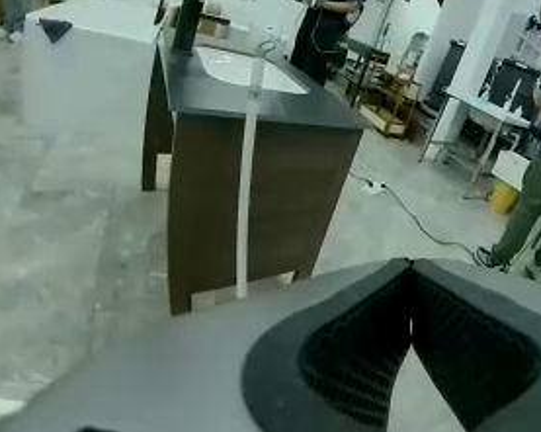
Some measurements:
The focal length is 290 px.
[INFO] camera-to-white broom seen at x=245, y=167 distance: 0.58 meters
[INFO] the spot at x=247, y=28 distance to camera: 4.10 meters
[INFO] depth of the spot at x=413, y=212: 1.78 meters
[INFO] shallower of the dark sink cabinet seen at x=303, y=188 and the spot at x=329, y=122: the spot at x=329, y=122
[INFO] viewer distance to the spot at x=155, y=145: 1.35 meters
